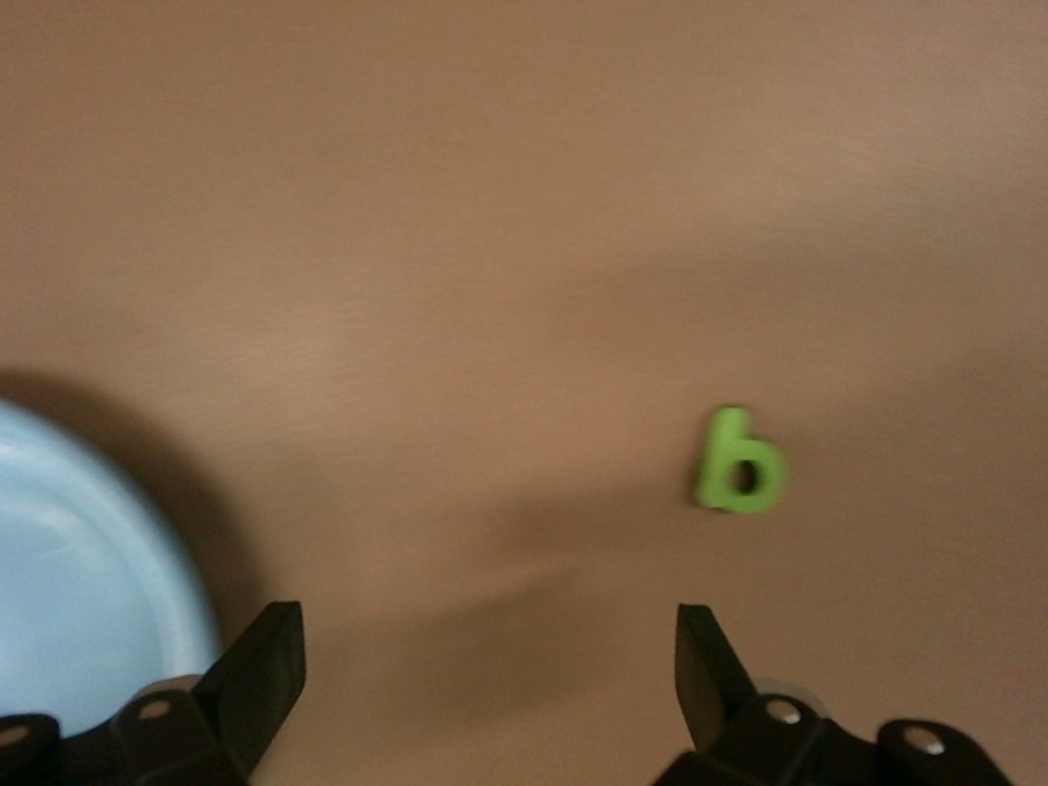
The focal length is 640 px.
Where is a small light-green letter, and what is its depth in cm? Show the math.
Pixel: (732, 451)
Endpoints: (705, 452), (786, 471)
Span in the image = √((786 - 705)² + (471 - 452)²) = 83 px
Actual span ≈ 2.7 cm
Depth = focal length × actual span / span in the image = 640 × 2.7 / 83 = 20.8 cm
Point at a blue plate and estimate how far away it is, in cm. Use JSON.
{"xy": [107, 618], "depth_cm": 22.2}
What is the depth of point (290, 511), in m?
0.217
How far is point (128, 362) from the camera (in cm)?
21.4
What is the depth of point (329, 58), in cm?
19.7
